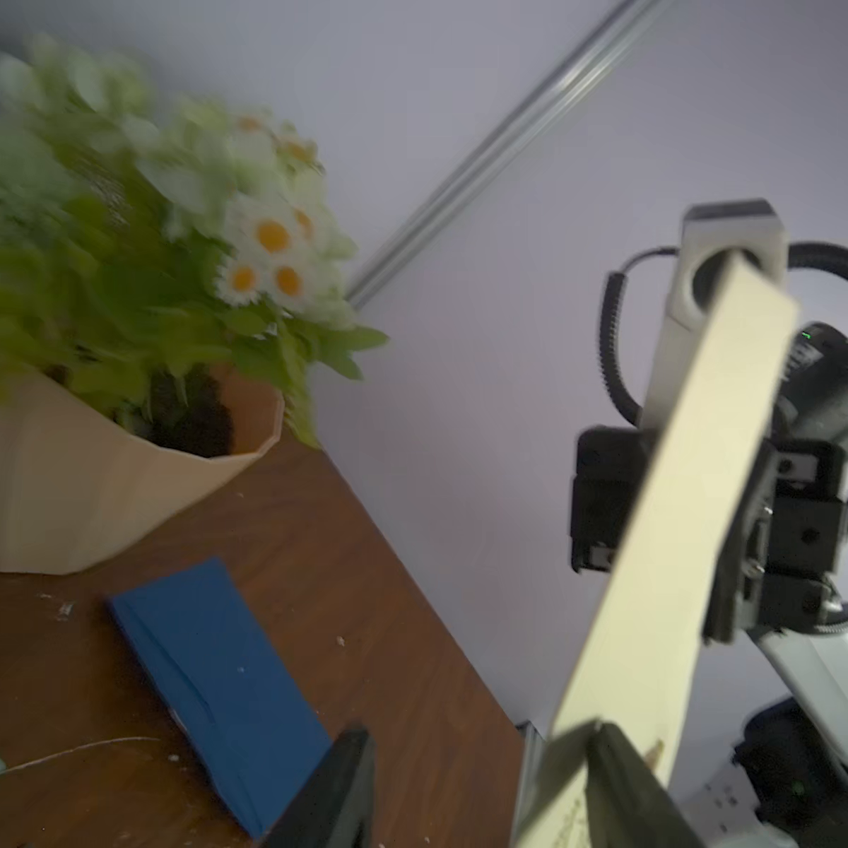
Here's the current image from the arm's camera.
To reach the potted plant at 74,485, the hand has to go left.
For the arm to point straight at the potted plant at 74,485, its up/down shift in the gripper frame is 53 millimetres down.
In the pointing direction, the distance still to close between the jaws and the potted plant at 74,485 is 183 millimetres.
